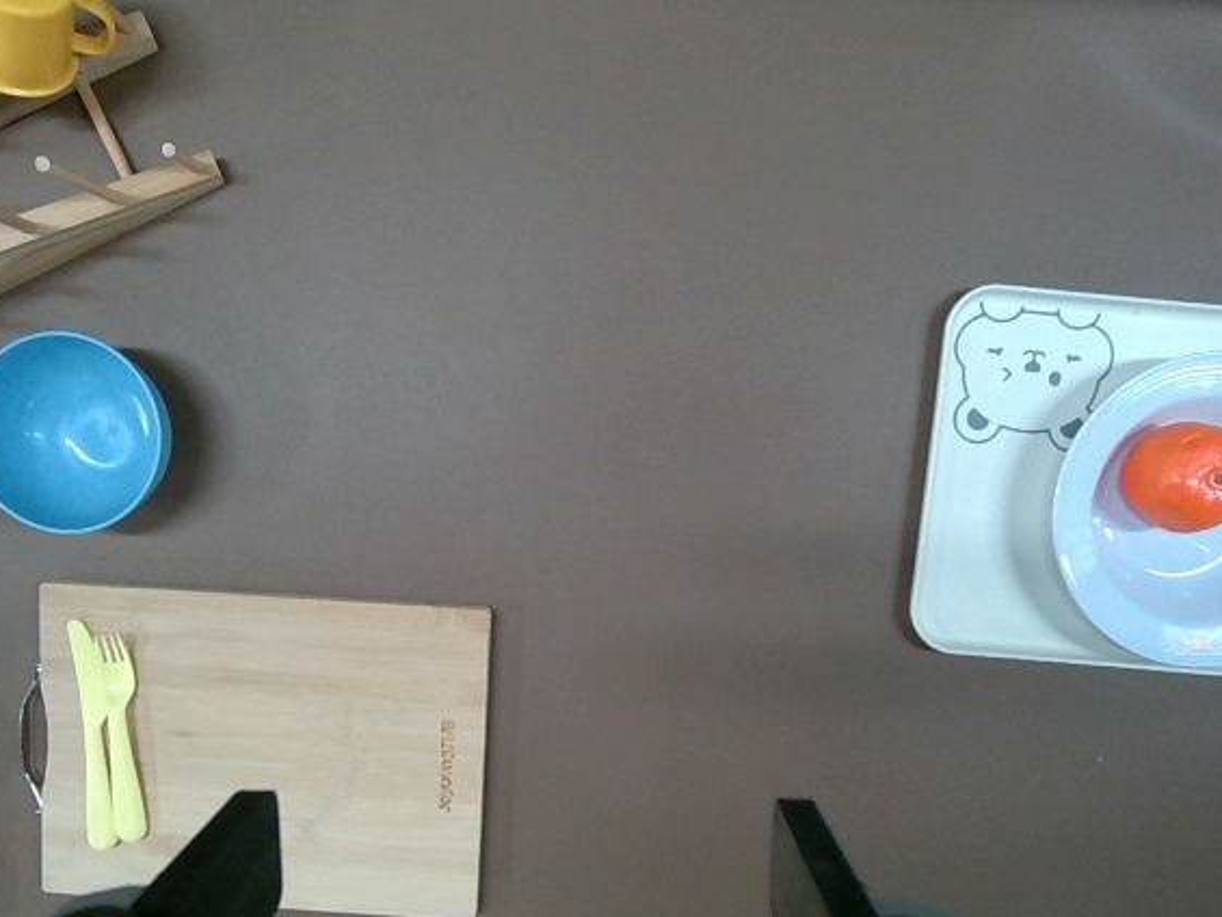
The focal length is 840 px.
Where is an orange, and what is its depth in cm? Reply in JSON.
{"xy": [1190, 470], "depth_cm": 54.9}
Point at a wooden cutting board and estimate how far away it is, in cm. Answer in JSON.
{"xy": [344, 708], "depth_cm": 61.3}
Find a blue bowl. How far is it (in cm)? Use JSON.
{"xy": [65, 422], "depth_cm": 58.7}
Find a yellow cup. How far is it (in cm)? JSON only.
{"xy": [18, 44], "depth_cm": 50.2}
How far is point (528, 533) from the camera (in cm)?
61.2
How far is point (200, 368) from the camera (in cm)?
60.2
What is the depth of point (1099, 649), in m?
0.615
